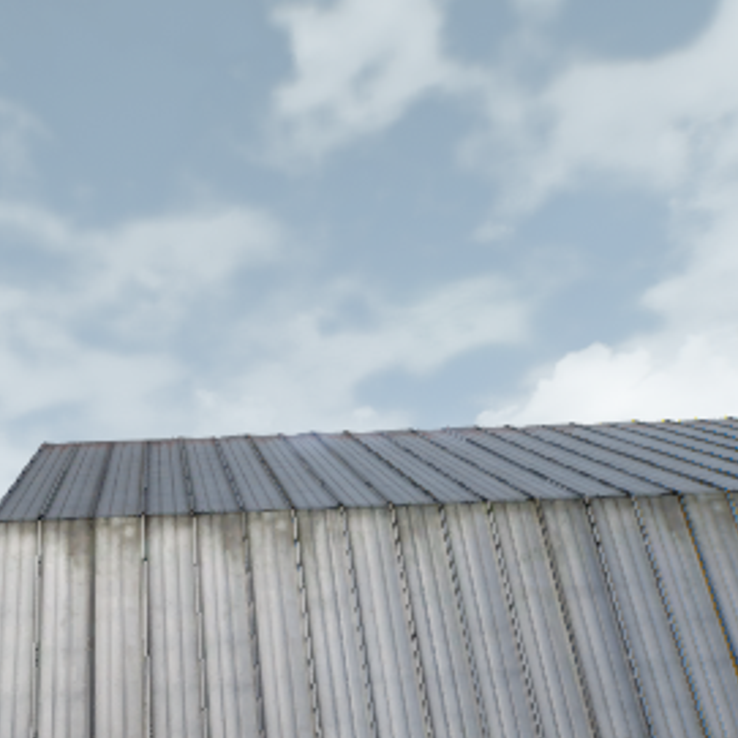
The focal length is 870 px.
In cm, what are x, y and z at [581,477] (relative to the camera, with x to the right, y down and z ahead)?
(667, 386, 2970)

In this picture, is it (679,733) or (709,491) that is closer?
(679,733)

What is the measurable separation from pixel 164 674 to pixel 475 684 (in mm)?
8196

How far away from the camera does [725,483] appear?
2918 centimetres

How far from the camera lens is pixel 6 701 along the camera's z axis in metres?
20.1

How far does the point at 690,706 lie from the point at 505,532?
6.54 m

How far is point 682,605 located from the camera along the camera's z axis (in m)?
25.5

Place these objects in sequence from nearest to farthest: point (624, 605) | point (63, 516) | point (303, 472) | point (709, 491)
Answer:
point (63, 516) → point (624, 605) → point (709, 491) → point (303, 472)

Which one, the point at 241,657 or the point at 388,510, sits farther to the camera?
the point at 388,510

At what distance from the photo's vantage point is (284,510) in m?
24.8

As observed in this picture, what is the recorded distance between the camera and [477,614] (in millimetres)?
24125

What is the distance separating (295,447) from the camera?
3468 cm

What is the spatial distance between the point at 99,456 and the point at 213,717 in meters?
14.5

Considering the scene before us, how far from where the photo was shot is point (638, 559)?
26.1 m

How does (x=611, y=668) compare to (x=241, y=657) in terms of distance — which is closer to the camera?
(x=241, y=657)

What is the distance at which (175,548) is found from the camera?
77.0ft

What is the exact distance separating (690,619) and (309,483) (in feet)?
38.3

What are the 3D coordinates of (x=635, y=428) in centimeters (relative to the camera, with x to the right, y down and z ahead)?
(1103, 303, 3978)

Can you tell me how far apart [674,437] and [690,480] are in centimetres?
850

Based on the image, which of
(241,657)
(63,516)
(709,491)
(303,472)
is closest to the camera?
(241,657)

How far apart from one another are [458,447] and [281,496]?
1050cm

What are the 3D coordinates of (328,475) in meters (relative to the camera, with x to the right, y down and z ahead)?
(-1.50, 3.83, 29.64)

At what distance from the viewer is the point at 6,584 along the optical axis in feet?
71.8
